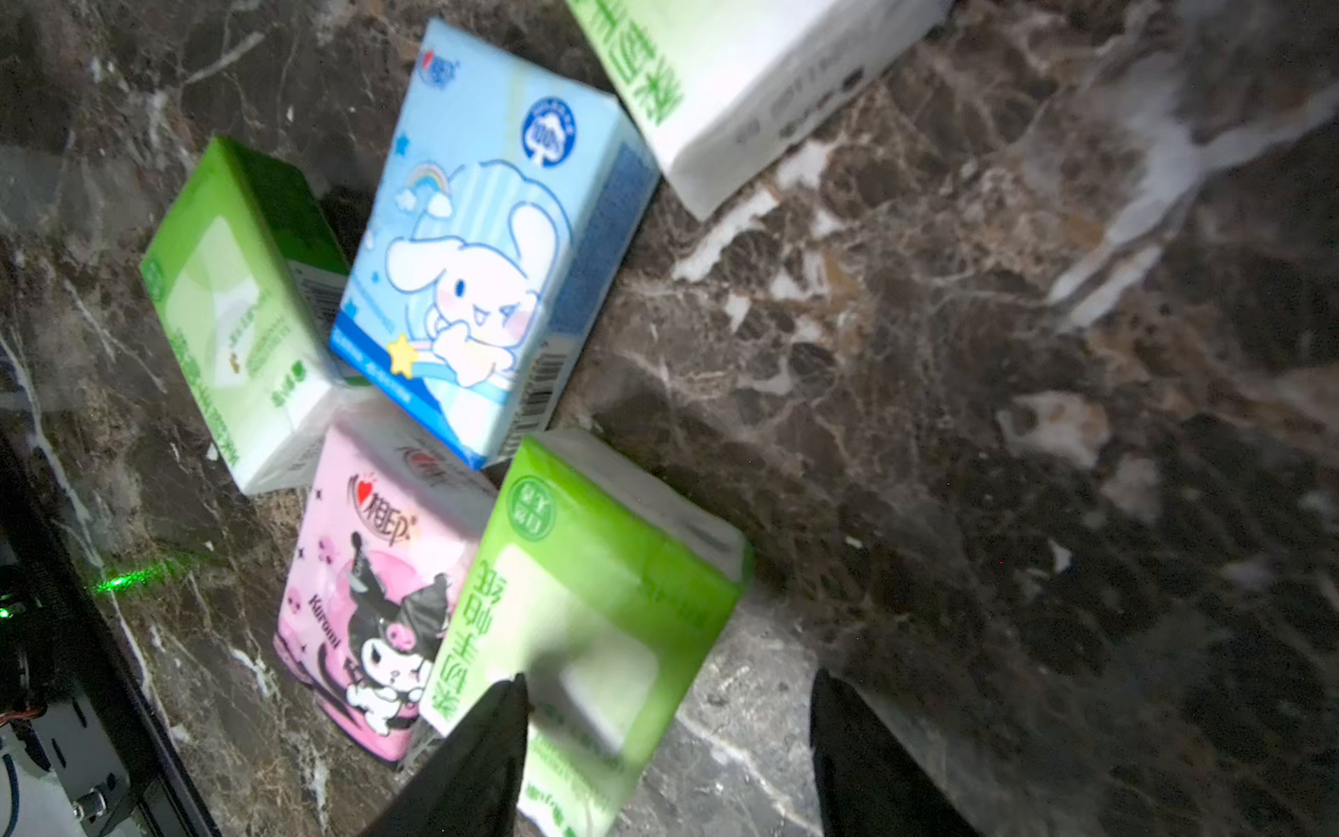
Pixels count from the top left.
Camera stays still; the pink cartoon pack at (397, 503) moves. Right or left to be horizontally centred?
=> Right
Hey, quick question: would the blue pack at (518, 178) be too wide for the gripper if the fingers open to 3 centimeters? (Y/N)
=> Y
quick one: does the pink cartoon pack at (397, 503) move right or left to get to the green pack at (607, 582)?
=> Right
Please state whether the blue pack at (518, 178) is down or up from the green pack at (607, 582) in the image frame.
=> Up
